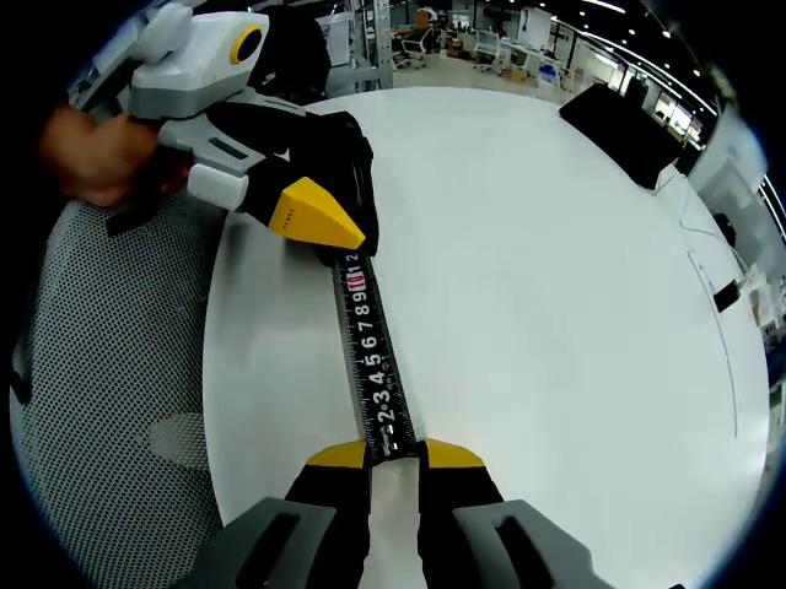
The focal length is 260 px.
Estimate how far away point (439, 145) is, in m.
0.237
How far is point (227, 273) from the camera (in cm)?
17.7
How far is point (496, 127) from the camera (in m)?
0.265
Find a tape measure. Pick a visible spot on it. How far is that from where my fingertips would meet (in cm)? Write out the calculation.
Where the fingertips would meet: pixel (403, 430), depth: about 12.5 cm
Tape measure: pixel (375, 379), depth: about 11.9 cm
Forward = object depth - fingertip depth = 11.9 - 12.5 = -0.6 cm
Right of the fingertips: about -1.4 cm
Down from the fingertips: about -3.0 cm
Total distance = sqrt(forward^2 + right^2 + down^2) = sqrt((-0.6)^2 + (-1.4)^2 + (-3.0)^2) = 3.4 cm
